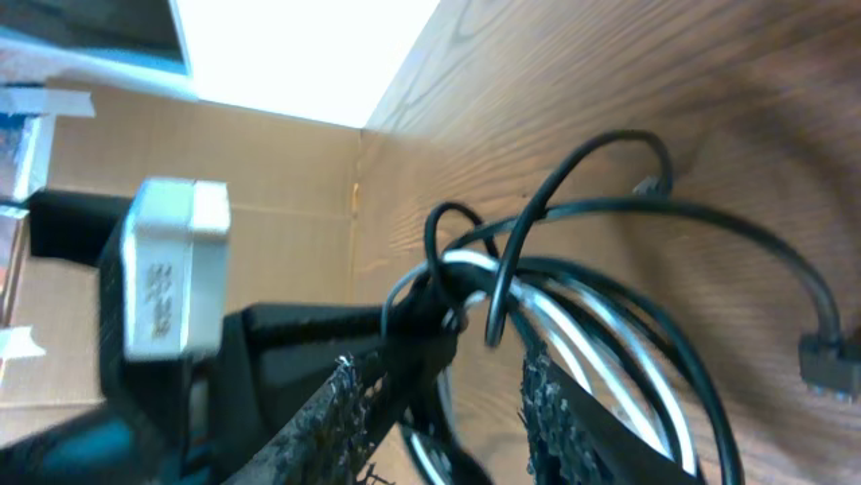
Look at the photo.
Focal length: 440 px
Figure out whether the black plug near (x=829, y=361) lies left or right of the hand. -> right
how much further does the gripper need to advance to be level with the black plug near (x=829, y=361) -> 6.0 cm
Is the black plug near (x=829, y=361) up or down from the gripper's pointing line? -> down
